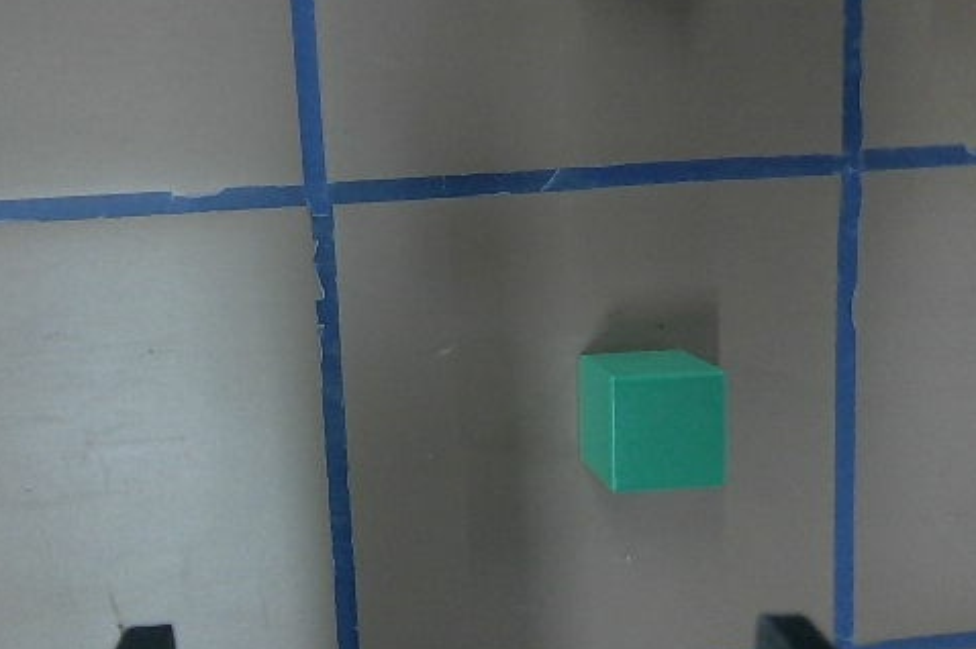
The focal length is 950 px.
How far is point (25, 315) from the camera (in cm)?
41.1
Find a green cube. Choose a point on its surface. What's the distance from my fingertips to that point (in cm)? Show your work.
Where the fingertips would meet: at (458, 641), depth: about 16.0 cm
Green cube: at (654, 409), depth: about 38.6 cm
Forward = object depth - fingertip depth = 38.6 - 16.0 = 22.6 cm
Right of the fingertips: about 9.7 cm
Down from the fingertips: about -1.4 cm
Distance = sqrt(forward^2 + right^2 + down^2) = sqrt(22.6^2 + 9.7^2 + (-1.4)^2) = 24.6 cm
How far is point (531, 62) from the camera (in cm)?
41.3
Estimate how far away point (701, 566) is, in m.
0.452
